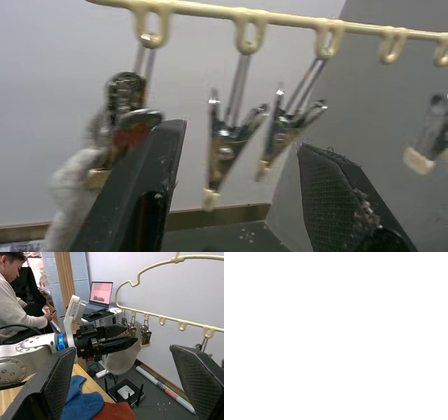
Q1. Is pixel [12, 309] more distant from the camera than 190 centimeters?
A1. No.

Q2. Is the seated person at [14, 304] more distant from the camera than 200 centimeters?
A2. No.

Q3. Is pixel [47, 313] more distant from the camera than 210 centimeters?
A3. No.

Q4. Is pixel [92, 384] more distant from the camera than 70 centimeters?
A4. No.

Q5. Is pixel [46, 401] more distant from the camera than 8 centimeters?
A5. No.

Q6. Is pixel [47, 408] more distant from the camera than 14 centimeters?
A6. No.

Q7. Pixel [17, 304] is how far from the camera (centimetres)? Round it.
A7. 86 centimeters.

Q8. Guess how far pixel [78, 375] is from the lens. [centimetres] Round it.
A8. 47 centimeters.

